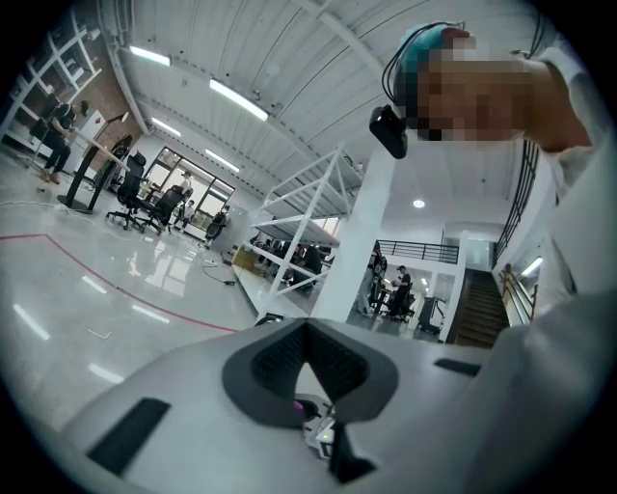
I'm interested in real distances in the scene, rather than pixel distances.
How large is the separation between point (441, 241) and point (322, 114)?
7064 mm

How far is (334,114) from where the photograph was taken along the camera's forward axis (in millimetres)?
1754

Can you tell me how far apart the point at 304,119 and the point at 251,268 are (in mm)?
2884

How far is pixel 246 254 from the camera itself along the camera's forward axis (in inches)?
102.43

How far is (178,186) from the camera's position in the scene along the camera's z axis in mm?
2499

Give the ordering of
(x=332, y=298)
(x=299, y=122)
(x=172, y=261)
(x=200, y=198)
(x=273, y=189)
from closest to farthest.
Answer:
1. (x=332, y=298)
2. (x=172, y=261)
3. (x=299, y=122)
4. (x=273, y=189)
5. (x=200, y=198)

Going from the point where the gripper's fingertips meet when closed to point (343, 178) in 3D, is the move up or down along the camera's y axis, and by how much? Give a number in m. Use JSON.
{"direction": "up", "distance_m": 0.923}

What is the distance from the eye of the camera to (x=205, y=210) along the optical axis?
179.96 inches

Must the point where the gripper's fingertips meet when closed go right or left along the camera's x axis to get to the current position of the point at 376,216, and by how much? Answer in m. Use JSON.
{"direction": "right", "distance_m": 0.678}

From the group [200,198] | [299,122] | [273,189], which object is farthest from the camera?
[200,198]

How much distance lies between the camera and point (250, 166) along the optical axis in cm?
383.7

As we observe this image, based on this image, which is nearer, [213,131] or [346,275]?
[346,275]

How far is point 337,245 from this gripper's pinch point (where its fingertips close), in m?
1.50

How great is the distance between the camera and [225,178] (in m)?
4.66

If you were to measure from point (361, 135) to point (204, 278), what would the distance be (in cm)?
308.3

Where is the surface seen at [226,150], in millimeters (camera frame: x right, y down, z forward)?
(-2285, -2729, 3342)

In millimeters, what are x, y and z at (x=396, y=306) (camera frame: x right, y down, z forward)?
(3132, 2093, 4419)

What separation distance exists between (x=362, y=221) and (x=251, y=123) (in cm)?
310.8

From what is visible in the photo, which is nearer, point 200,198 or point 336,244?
point 336,244

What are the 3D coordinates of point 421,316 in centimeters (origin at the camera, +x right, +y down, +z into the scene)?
(348.2, 214.1, 349.6)

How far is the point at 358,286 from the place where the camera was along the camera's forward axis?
4.165 feet

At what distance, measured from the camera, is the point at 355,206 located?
4.690ft

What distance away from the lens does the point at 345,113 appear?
1671mm

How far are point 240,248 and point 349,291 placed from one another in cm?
210.8

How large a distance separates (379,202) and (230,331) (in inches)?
66.97

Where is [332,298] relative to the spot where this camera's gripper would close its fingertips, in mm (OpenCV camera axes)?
(204, 389, 1078)

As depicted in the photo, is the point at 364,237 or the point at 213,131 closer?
the point at 364,237
